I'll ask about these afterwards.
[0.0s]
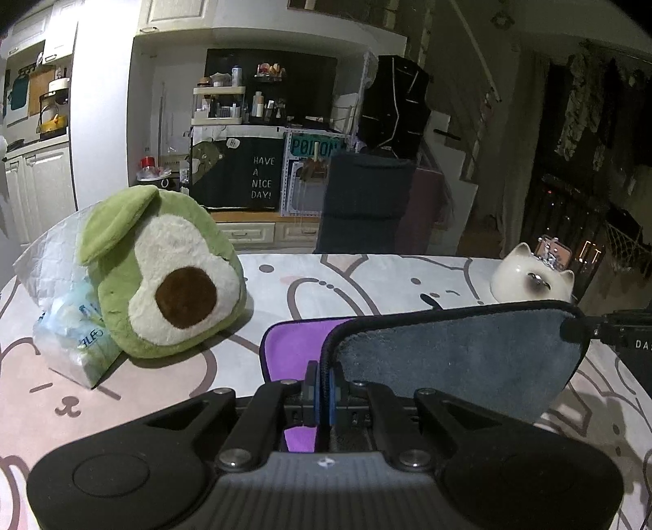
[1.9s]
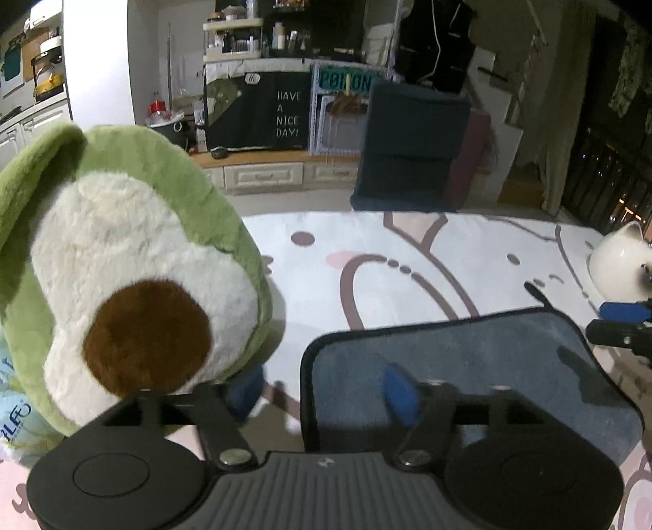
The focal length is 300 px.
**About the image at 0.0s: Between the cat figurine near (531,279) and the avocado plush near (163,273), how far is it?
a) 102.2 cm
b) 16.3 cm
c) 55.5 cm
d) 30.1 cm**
c)

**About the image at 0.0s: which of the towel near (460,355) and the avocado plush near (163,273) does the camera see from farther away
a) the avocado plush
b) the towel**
a)

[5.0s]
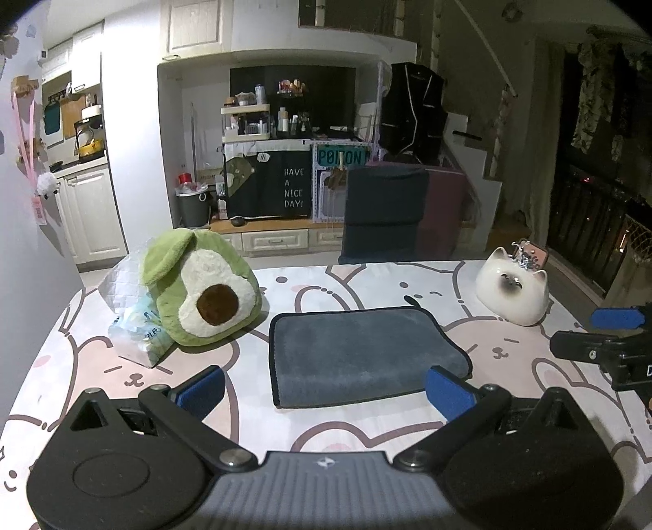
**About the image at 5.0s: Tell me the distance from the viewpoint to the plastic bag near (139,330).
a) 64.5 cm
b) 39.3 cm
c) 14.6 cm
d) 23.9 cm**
b)

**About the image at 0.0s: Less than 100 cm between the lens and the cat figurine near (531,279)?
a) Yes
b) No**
a)

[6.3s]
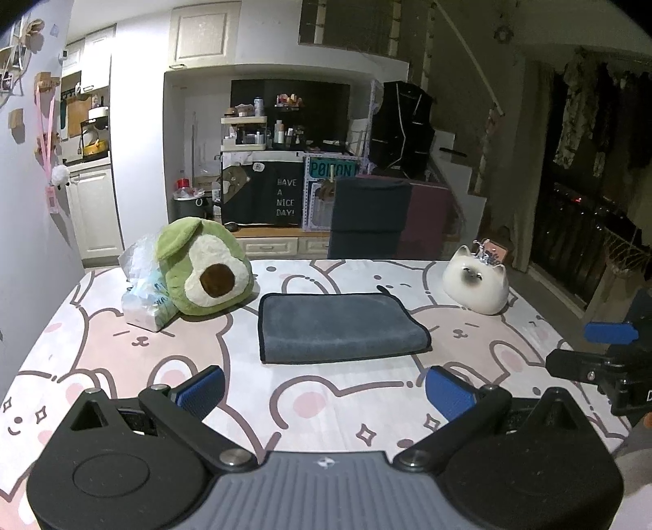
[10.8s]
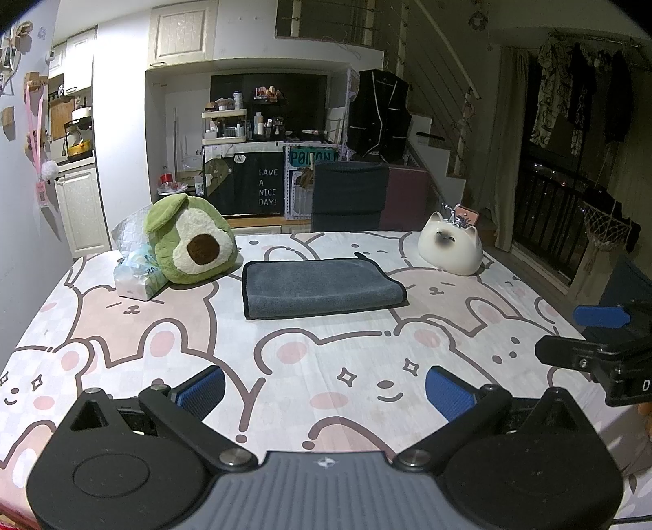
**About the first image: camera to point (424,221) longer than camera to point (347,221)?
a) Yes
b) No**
a)

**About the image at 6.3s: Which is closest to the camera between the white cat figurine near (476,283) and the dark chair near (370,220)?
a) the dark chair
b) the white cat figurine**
b)

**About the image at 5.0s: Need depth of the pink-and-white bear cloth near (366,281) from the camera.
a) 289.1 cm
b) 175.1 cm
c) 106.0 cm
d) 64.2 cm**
d)

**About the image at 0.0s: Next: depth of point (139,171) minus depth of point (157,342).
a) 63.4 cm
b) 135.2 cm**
b)

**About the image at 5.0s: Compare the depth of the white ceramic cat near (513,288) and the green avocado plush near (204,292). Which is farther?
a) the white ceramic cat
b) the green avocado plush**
a)

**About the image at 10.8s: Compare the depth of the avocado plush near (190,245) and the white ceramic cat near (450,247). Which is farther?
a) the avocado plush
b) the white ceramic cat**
b)

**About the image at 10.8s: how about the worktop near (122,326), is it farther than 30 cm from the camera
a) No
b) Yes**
b)

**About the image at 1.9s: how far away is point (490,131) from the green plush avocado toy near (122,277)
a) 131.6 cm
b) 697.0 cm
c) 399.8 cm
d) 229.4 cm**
d)

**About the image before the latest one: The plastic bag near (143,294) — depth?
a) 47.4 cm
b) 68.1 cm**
a)

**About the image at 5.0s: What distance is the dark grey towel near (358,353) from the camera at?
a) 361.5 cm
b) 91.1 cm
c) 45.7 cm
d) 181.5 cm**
c)

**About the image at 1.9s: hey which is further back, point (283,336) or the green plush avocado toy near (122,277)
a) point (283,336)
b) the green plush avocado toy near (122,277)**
a)

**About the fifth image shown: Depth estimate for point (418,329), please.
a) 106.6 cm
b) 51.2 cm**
b)

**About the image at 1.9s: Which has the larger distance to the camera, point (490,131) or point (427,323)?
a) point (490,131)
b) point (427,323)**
a)

